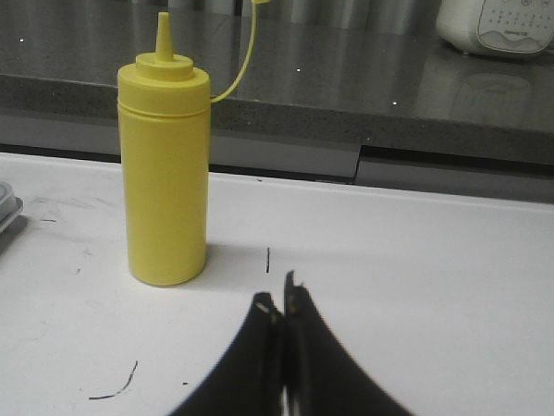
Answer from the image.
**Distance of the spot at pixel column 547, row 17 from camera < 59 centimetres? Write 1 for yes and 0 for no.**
0

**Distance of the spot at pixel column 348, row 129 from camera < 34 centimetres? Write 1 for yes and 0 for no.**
0

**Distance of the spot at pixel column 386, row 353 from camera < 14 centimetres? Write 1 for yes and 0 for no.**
0

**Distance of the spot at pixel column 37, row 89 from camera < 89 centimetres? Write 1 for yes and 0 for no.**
1

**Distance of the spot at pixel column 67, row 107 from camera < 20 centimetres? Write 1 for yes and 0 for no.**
0

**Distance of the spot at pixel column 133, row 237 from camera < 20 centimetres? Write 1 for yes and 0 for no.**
0

